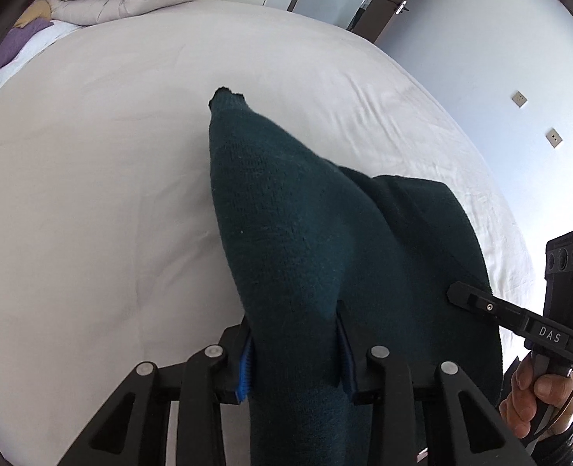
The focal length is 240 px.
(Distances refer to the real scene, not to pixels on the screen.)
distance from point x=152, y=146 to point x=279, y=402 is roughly 22.6cm
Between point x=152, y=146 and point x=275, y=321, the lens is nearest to point x=275, y=321.
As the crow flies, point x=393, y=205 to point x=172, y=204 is 19.0cm.
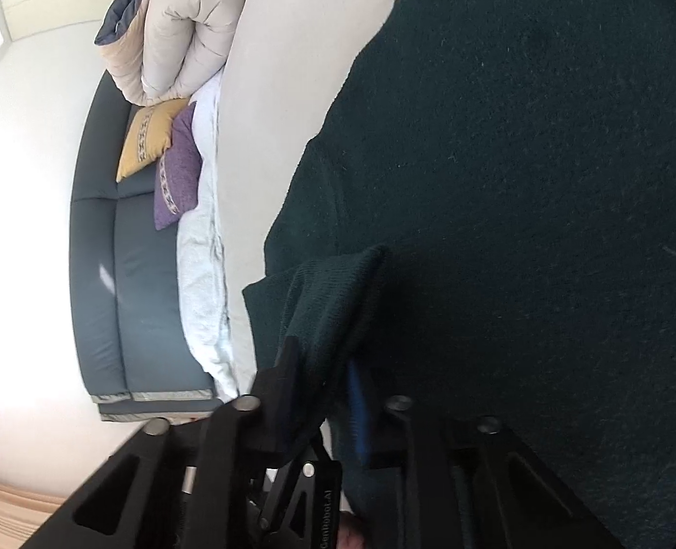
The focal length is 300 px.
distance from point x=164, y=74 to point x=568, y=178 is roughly 135.7cm
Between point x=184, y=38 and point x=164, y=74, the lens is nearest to point x=184, y=38.
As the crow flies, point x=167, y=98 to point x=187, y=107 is 15.6cm.
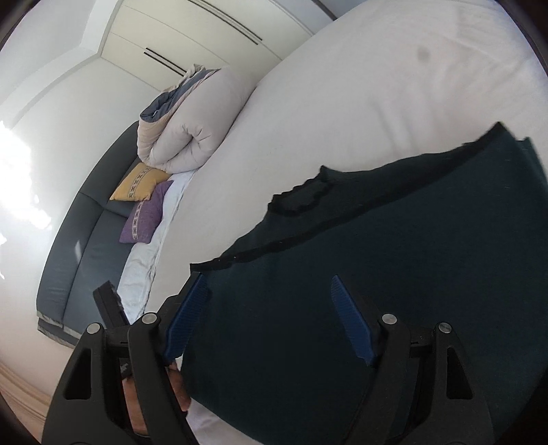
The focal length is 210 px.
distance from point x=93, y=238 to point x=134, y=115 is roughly 168.2cm
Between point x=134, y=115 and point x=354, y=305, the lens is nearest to point x=354, y=305.
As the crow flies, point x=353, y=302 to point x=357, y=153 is 25.8cm.
